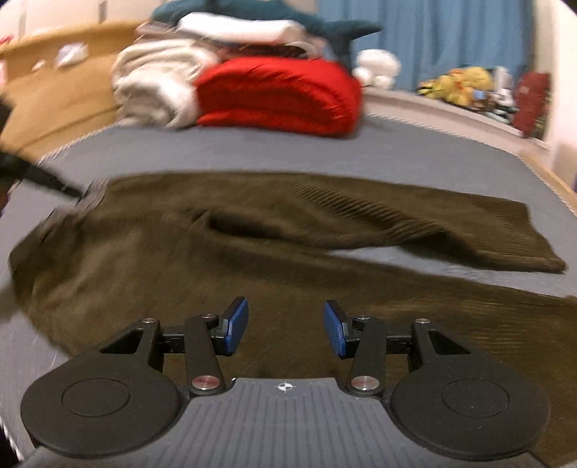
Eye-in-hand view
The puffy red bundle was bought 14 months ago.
How far away from the viewer does pixel (397,111) sit?
Along the camera's viewing axis, pixel (397,111) is 1.075 meters out.
camera to the pants at pixel (252,234) distance pls
The estimated depth of the pants at pixel (252,234) from the camera is 0.315 meters.
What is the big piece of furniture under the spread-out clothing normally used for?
Sleeping on
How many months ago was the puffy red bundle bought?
It was bought 14 months ago.
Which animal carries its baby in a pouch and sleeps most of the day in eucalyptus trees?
The koala does.
Please report the distance between the lens and the spot at pixel (93,196).
As far as I can tell, the spot at pixel (93,196) is 0.403 meters from the camera.
Quick one: depth of pixel (93,79)?
The picture puts pixel (93,79) at a depth of 0.843 meters.
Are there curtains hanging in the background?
Yes, there are curtains hanging at the back of the room.
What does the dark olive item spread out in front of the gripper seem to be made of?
It seems to be made of soft fabric.
